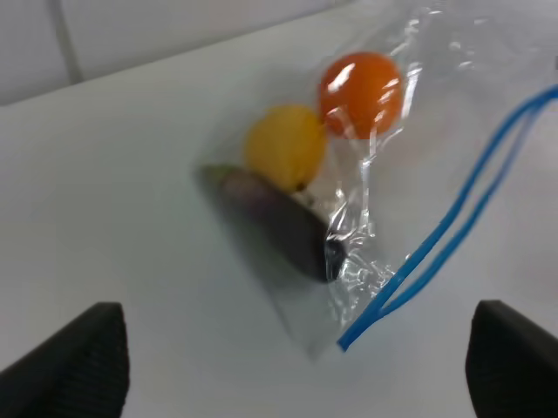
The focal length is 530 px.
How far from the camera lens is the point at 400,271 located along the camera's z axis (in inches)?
17.11

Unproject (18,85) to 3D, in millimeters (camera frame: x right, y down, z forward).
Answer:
(-249, -116, 515)

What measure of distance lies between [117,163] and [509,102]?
40.7cm

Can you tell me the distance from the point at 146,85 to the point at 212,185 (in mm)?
157

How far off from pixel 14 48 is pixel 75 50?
0.05 m

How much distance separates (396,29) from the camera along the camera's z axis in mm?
619

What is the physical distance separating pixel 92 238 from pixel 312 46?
1.057 feet

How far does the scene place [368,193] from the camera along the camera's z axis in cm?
48.9

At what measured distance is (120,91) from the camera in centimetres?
56.2

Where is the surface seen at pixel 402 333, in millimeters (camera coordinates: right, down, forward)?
(98, 100, 418)

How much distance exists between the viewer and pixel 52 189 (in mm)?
500

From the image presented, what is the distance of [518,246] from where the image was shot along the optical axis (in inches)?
18.08

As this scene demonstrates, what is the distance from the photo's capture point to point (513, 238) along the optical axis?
18.26 inches

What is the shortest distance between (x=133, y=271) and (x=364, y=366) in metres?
0.20

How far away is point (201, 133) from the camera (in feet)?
1.76

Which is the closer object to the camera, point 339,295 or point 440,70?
point 339,295

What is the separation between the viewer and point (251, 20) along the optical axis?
0.60 meters

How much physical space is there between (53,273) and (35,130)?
0.16 m

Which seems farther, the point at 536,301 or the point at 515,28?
the point at 515,28

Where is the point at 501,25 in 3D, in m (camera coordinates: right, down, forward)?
(0.259, -0.209, 0.620)
